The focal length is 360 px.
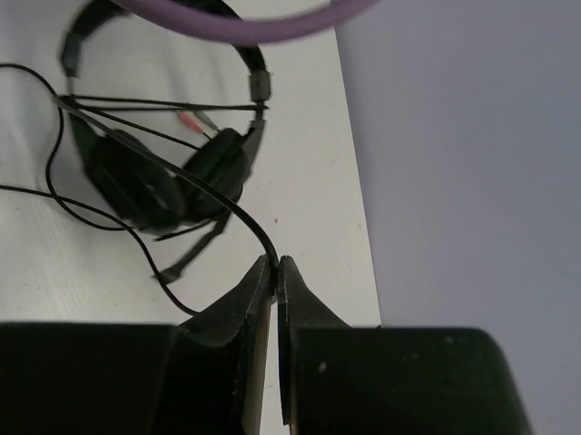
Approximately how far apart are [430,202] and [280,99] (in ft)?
0.952

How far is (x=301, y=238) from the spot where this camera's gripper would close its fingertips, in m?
0.395

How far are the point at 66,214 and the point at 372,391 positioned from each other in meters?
0.364

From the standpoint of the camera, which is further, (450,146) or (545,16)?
(450,146)

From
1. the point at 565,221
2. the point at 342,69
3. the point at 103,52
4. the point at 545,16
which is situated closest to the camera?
the point at 103,52

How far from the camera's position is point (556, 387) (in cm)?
52.1

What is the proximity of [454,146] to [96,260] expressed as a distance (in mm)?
493

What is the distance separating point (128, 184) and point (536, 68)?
19.08 inches

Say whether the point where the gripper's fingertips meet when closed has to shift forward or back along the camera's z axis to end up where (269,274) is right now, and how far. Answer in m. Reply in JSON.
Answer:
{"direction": "back", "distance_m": 0.029}

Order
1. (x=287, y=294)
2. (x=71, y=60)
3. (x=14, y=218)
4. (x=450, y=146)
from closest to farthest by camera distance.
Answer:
(x=287, y=294) → (x=71, y=60) → (x=14, y=218) → (x=450, y=146)

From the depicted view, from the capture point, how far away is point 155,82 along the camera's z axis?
38.3 cm

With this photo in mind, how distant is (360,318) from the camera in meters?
0.655

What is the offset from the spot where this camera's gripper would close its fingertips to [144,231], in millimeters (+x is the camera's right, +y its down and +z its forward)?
(-109, -10, 130)

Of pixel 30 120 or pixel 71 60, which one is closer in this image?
pixel 71 60

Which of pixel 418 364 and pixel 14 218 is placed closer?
pixel 418 364

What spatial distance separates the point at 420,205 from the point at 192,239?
377 millimetres

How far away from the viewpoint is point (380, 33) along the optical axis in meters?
0.556

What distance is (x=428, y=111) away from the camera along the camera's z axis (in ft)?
1.763

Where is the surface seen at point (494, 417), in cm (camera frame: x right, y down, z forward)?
(1.8, 1.7, 3.0)

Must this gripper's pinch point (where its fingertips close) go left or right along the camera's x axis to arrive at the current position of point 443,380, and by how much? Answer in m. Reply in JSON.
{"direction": "right", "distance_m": 0.020}

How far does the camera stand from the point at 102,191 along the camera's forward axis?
0.261 metres

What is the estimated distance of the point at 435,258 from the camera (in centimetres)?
59.7

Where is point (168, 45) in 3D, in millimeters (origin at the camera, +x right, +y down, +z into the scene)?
(-137, -198, 393)

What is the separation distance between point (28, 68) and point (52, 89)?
0.88 inches

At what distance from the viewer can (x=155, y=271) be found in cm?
38.0

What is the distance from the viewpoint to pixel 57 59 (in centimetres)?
31.9

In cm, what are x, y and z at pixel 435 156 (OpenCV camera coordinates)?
(22.4, -10.4, 55.0)
